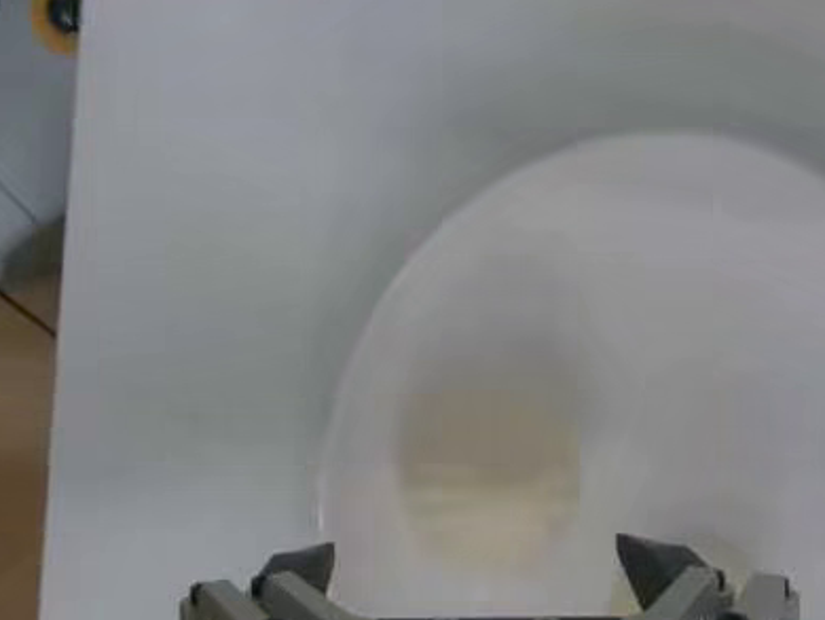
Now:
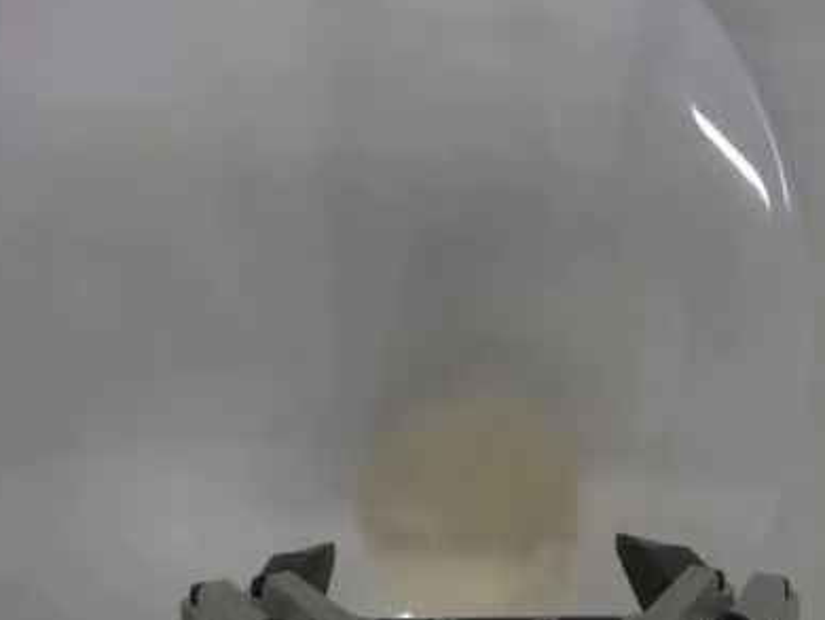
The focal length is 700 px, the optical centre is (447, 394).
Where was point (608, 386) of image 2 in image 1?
[803, 542]
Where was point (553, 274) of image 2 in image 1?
[771, 454]
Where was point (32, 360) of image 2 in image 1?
[413, 488]
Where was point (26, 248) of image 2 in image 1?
[421, 412]
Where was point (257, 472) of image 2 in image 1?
[545, 581]
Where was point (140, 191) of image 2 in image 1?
[498, 378]
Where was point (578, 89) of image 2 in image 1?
[807, 323]
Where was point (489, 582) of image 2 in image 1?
out of view
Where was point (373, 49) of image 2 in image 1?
[666, 289]
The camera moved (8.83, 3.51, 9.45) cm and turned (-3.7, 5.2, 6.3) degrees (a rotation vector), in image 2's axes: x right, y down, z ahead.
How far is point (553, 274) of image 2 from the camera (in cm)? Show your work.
Same point in image 1: (771, 454)
Lens distortion: small
Without the rotation = (771, 454) rotated by (3.7, -5.2, -6.3) degrees = (698, 376)
Parallax in x = 698 - 553 = 145 px
Pixels from centre = 698 - 447 = 251 px
Depth = (focal length × move right - pixels from centre × move ahead) / parallax = (700 × 8.83 - 251 × 9.45) / 145 = (6181 - 2371.95) / 145 = 3809.05 / 145 = 26.3 cm
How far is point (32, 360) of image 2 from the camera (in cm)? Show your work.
Same point in image 1: (413, 488)
Lens distortion: small
Without the rotation = (413, 488) rotated by (3.7, -5.2, -6.3) degrees = (358, 450)
Parallax in x = 358 - 32 = 326 px
Pixels from centre = 358 - 447 = -89 px
Depth = (focal length × move right - pixels from centre × move ahead) / parallax = (700 × 8.83 - (-89) × 9.45) / 326 = (6181 - (-841.05)) / 326 = 7022.05 / 326 = 21.5 cm
